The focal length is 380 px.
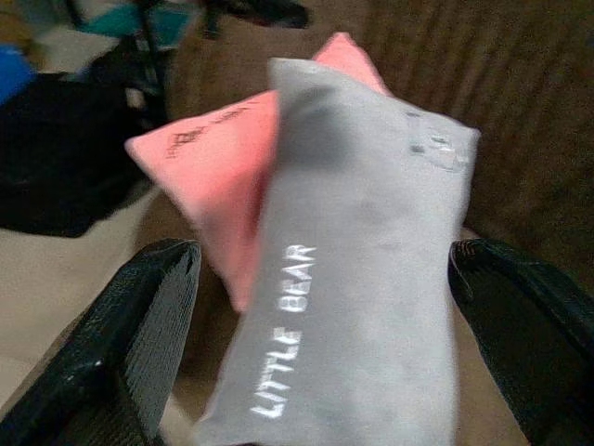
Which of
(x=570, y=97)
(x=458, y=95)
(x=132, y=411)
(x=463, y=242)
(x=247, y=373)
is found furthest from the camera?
(x=458, y=95)

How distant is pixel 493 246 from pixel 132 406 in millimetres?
81

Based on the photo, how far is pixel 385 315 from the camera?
29.3 centimetres

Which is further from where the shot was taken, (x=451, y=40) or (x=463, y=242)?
(x=451, y=40)

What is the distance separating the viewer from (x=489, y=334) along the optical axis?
0.086m

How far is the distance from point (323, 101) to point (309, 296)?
186 mm

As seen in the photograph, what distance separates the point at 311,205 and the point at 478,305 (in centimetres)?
27.1

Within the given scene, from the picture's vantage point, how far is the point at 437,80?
574 mm

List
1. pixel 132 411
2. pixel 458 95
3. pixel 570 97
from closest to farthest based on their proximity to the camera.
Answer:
1. pixel 132 411
2. pixel 570 97
3. pixel 458 95

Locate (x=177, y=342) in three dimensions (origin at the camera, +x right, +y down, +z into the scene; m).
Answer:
(-0.027, 0.028, 0.086)

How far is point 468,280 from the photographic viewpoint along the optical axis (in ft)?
0.310

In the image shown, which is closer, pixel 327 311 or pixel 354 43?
pixel 327 311

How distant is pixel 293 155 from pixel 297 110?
0.045m

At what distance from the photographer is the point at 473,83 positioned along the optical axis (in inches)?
21.40

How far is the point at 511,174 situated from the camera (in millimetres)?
522

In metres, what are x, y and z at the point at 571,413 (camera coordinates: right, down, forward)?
(0.049, 0.034, 0.067)

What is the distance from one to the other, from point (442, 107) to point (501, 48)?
105 mm

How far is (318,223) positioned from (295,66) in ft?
0.585

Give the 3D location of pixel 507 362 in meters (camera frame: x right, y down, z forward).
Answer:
(0.045, 0.030, 0.080)

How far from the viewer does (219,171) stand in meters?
0.447

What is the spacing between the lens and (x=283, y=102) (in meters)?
0.393

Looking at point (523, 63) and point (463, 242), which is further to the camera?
point (523, 63)

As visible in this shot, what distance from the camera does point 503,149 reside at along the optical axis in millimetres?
525
